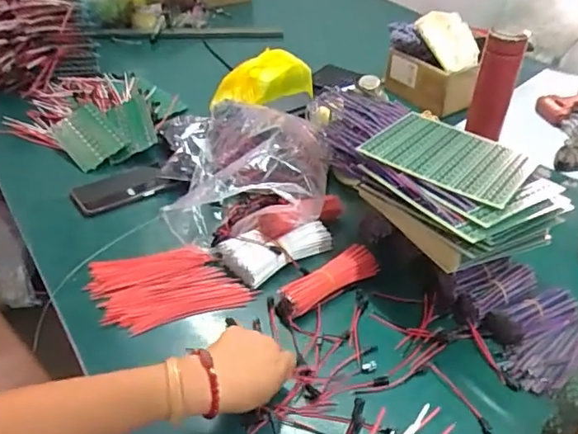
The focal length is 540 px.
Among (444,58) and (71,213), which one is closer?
(71,213)

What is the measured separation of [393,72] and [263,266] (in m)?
0.62

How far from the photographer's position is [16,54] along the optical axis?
1.09m

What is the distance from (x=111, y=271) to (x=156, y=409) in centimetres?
28.3

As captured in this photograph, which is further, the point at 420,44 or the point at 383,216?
the point at 420,44

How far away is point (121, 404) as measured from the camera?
46.5 cm

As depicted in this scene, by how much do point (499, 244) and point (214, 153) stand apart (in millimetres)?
467

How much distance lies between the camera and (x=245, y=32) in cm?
140.0

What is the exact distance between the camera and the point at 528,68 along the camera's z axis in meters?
1.24

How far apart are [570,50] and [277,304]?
1.91m

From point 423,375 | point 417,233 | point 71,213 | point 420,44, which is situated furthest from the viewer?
point 420,44

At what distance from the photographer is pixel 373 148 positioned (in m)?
0.69

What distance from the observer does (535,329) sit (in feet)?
2.08

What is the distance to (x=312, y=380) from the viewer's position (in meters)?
0.59

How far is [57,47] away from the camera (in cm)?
112.3

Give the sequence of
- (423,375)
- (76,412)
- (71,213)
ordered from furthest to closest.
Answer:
(71,213) > (423,375) > (76,412)

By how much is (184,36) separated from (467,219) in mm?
1025

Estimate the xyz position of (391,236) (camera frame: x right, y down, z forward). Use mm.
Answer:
(145, 27, 757)

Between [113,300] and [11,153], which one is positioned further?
[11,153]

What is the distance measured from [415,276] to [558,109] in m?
0.57

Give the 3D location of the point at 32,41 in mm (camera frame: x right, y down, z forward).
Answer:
(-522, -357, 1097)

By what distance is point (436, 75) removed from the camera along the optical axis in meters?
1.06

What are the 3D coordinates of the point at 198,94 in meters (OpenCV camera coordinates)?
(-0.225, -0.304, 1.333)
